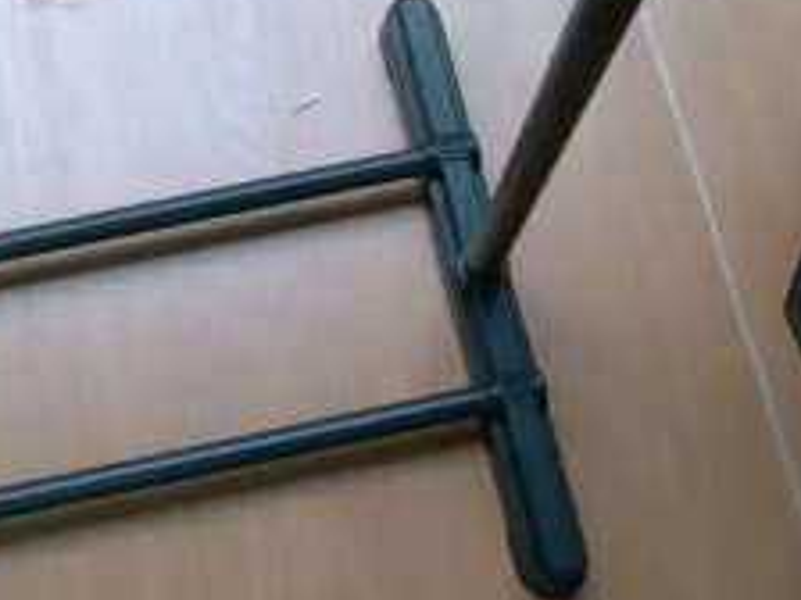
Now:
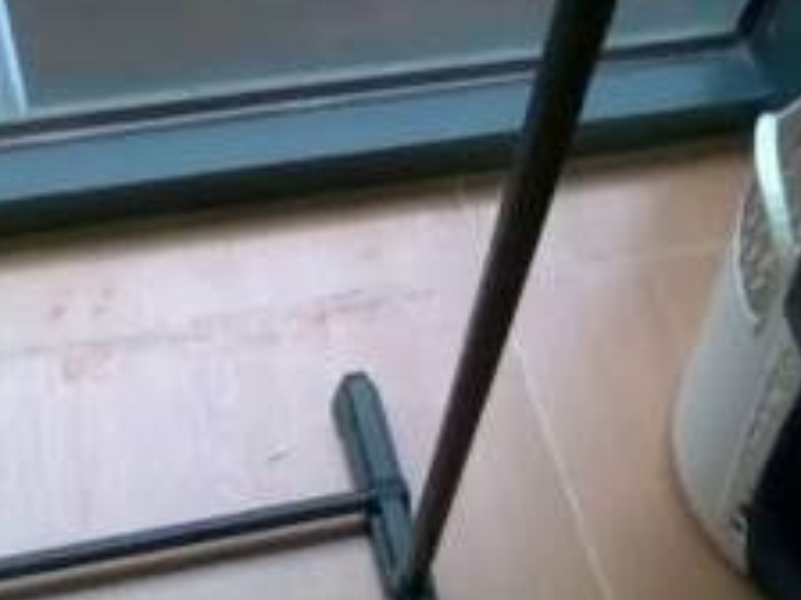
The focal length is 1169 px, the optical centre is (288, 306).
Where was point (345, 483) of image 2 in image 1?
[395, 139]
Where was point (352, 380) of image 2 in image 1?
[406, 1]
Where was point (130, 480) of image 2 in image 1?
[113, 134]
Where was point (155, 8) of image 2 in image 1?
out of view
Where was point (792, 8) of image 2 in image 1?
out of view
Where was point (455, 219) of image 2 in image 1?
out of view
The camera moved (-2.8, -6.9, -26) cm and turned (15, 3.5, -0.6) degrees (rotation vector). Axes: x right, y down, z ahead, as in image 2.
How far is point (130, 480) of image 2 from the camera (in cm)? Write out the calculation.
Same point in image 1: (113, 134)
Lens distortion: small
With the camera's turn undone = (113, 134) rotated by (-15, -3.5, 0.6) degrees = (40, 440)
Shift in x = 40 - 130 = -90 px
Pixels from centre = 40 - 288 = -248 px
Depth = (focal length × move right - pixels from centre × move ahead) / shift = (1169 × (-2.8) - (-248) × (-26)) / (-90) = (-3273.2 - 6448) / (-90) = -9721.2 / (-90) = 108.0 cm
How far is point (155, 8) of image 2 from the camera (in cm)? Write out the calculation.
Same point in image 1: out of view, so can't triangulate
Depth ≈ 113.4 cm
